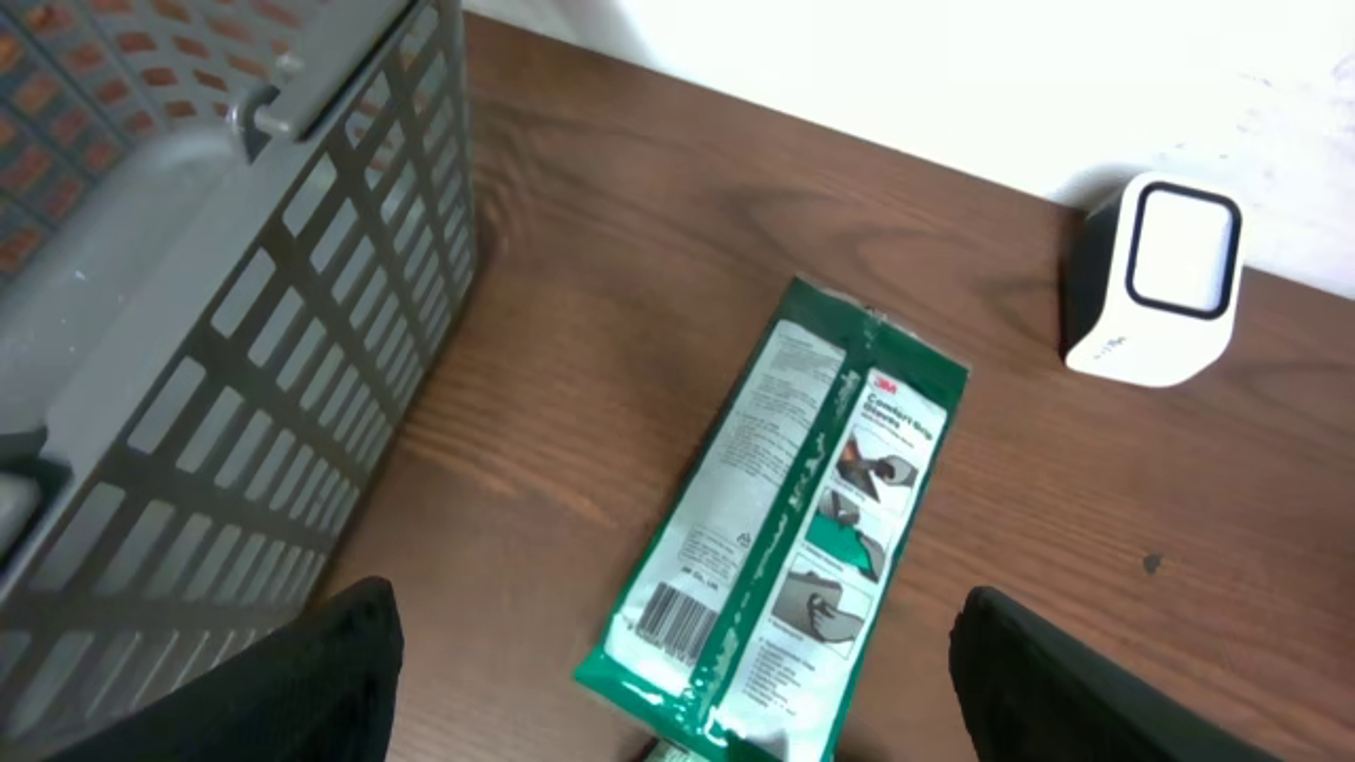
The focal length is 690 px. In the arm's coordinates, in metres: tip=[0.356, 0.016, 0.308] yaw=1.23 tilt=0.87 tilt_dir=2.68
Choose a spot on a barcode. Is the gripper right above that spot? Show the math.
Barcode: at (674, 625)
Going straight down, the gripper lands at: (601, 659)
Offset right in the picture ≈ 0.037 m
Offset up in the picture ≈ 0.017 m
Picture right, in the arm's axes = (cos(yaw), sin(yaw)) = (cos(1.23), sin(1.23)) = (0.334, 0.942)
Picture up, in the arm's axes = (-sin(yaw), cos(yaw)) = (-0.942, 0.334)
Move = offset right × picture right + offset up × picture up = 0.037 × (0.334, 0.942) + 0.017 × (-0.942, 0.334) = (-0.004, 0.041) m
Target = tip + move = (0.356, 0.016) + (-0.004, 0.041) = (0.352, 0.057) m
Distance to move = √((-0.004)² + 0.041²) = 0.041 m
Lined up (within 0.02 m)? 0.041 ≥ 0.02, so no
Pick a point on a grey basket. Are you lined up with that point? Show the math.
Grey basket: at (219, 394)
Going straight down, the gripper lands at: (601, 659)
Offset right in the picture ≈ -0.119 m
Offset up in the picture ≈ 0.065 m
Picture right, in the arm's axes = (cos(yaw), sin(yaw)) = (cos(1.23), sin(1.23)) = (0.334, 0.942)
Picture up, in the arm's axes = (-sin(yaw), cos(yaw)) = (-0.942, 0.334)
Move = offset right × picture right + offset up × picture up = -0.119 × (0.334, 0.942) + 0.065 × (-0.942, 0.334) = (-0.101, -0.090) m
Target = tip + move = (0.356, 0.016) + (-0.101, -0.090) = (0.255, -0.074) m
Distance to move = √((-0.101)² + (-0.090)²) = 0.135 m
Lined up (within 0.02 m)? 0.135 ≥ 0.02, so no
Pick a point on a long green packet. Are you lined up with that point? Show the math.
Long green packet: at (727, 655)
Going straight down, the gripper lands at: (601, 659)
Offset right in the picture ≈ 0.066 m
Offset up in the picture ≈ 0.003 m
Picture right, in the arm's axes = (cos(yaw), sin(yaw)) = (cos(1.23), sin(1.23)) = (0.334, 0.942)
Picture up, in the arm's axes = (-sin(yaw), cos(yaw)) = (-0.942, 0.334)
Move = offset right × picture right + offset up × picture up = 0.066 × (0.334, 0.942) + 0.003 × (-0.942, 0.334) = (0.019, 0.063) m
Target = tip + move = (0.356, 0.016) + (0.019, 0.063) = (0.375, 0.079) m
Distance to move = √(0.019² + 0.063²) = 0.066 m
Lined up (within 0.02 m)? 0.066 ≥ 0.02, so no
